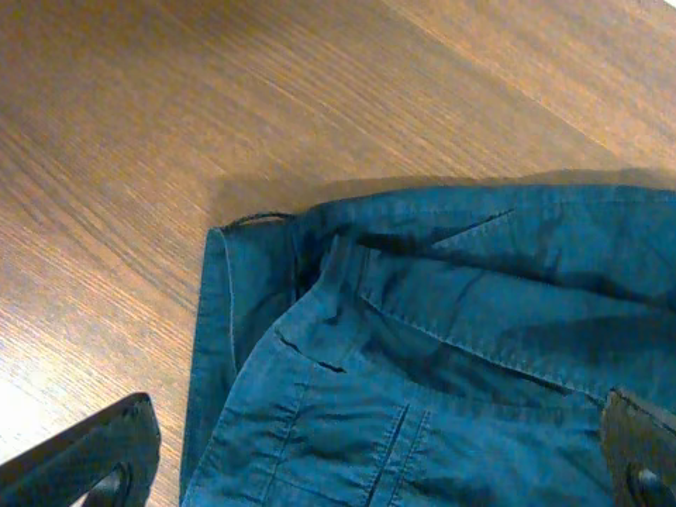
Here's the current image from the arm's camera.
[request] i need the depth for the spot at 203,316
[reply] About 30.9 cm
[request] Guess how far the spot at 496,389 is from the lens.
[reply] About 29.7 cm
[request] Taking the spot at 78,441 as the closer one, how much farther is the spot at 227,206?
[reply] About 24.9 cm
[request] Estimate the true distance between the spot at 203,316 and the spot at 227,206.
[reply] About 7.7 cm
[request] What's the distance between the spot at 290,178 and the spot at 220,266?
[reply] About 7.8 cm
